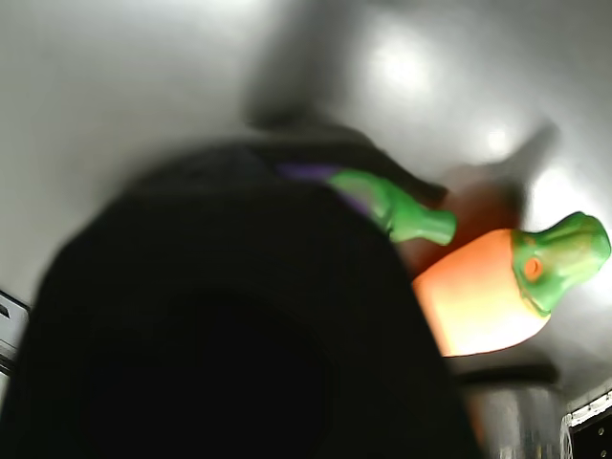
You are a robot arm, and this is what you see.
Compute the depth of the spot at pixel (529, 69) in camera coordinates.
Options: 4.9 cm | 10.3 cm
10.3 cm
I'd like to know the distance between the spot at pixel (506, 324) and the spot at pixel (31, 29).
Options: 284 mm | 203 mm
203 mm
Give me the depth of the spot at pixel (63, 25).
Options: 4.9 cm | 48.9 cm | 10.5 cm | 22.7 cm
10.5 cm
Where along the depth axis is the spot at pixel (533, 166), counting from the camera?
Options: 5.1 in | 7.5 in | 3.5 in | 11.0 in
5.1 in
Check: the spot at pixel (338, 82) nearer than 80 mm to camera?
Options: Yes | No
No
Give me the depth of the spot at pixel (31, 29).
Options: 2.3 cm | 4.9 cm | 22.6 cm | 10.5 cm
10.5 cm
